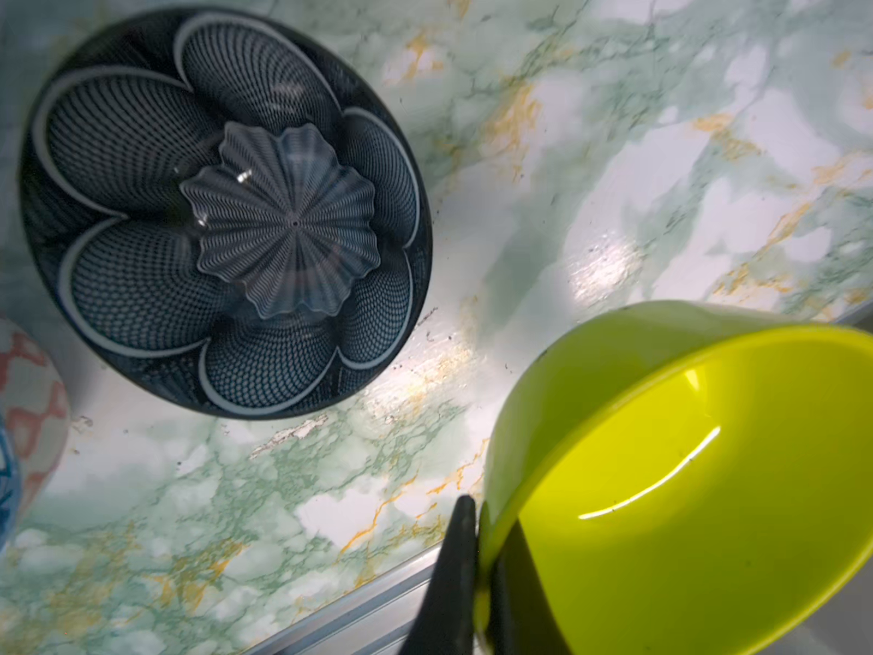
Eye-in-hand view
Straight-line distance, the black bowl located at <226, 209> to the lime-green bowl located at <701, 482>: 8.1 inches.
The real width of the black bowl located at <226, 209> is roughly 4.5 inches.
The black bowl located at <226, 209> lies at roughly 5.8 inches from the camera.
